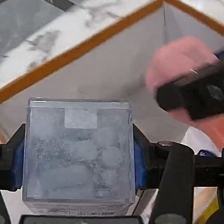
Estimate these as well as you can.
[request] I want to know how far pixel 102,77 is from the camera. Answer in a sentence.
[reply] Pixel 102,77 sits about 30.7 centimetres away.
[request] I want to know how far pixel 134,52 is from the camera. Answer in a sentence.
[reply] Pixel 134,52 sits about 31.3 centimetres away.
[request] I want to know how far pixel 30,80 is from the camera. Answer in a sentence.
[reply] Pixel 30,80 sits about 25.4 centimetres away.
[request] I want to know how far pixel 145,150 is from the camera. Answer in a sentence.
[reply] Pixel 145,150 sits about 11.7 centimetres away.
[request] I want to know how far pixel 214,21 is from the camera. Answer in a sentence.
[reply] Pixel 214,21 sits about 26.3 centimetres away.
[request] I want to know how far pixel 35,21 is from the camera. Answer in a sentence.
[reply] Pixel 35,21 sits about 116.1 centimetres away.
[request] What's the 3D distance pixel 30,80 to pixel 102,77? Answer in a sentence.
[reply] They're about 8.0 centimetres apart.
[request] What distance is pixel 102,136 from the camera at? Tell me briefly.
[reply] About 12.6 centimetres.
